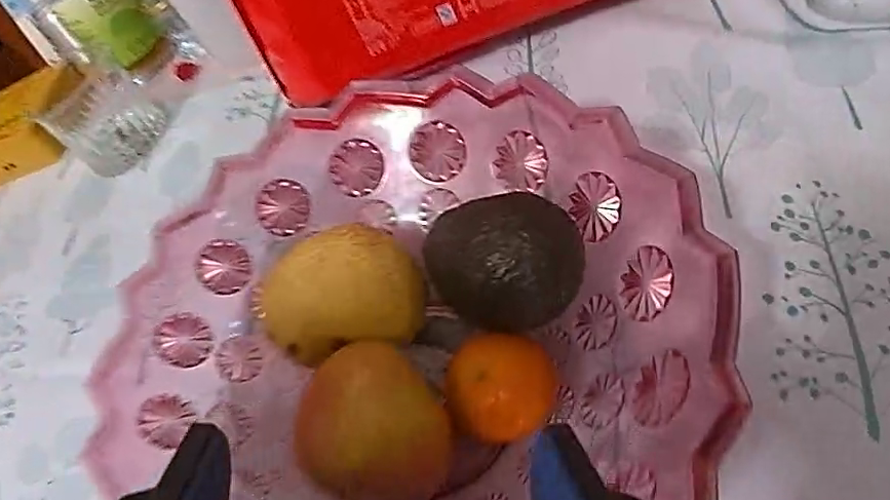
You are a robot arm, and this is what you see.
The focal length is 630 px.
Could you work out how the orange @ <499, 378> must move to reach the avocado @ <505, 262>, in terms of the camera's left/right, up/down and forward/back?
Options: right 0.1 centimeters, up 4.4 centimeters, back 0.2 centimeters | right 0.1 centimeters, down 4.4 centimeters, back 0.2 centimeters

right 0.1 centimeters, up 4.4 centimeters, back 0.2 centimeters

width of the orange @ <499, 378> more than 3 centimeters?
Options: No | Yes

Yes

